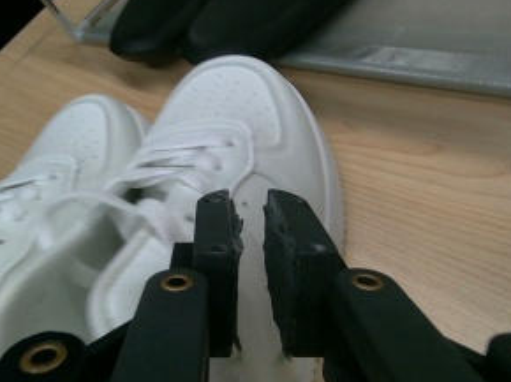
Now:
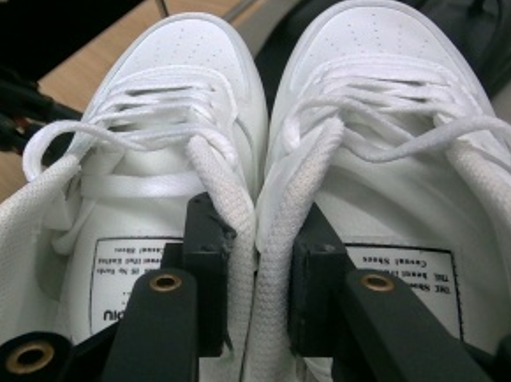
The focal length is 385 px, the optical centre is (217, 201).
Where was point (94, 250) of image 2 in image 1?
out of view
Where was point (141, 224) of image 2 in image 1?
out of view
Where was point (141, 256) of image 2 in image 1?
out of view
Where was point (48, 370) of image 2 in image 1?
on the gripper
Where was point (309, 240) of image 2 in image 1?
on the gripper
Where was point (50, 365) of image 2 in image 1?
on the gripper
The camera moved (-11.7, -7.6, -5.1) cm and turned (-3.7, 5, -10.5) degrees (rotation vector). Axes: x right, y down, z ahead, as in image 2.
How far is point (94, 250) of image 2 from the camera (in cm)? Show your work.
Same point in image 1: out of view, so can't triangulate
Depth by eye: about 14.5 cm
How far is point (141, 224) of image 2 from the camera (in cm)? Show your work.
Same point in image 1: out of view, so can't triangulate
Depth by eye: about 14.5 cm
